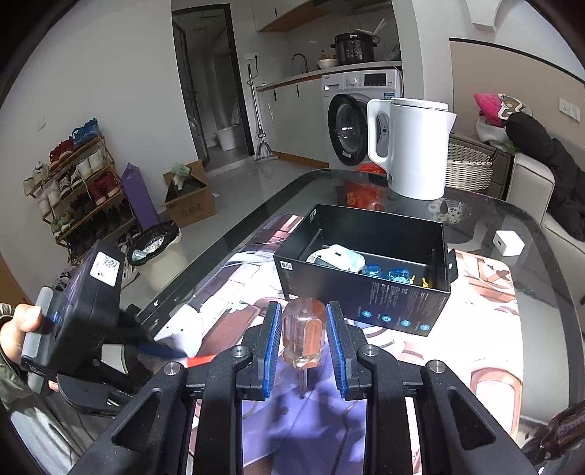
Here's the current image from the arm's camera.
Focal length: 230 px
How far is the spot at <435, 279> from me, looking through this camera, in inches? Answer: The spot at <435, 279> sits about 8.7 inches away.
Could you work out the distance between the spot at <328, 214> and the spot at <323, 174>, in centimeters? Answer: About 35.6 centimeters, straight-line.
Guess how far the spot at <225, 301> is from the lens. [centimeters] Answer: It's about 28.5 centimeters away.
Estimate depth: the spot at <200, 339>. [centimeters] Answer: 23.9 centimeters or so.
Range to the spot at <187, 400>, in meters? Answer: 0.060 meters.
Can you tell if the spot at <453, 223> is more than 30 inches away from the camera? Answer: nope
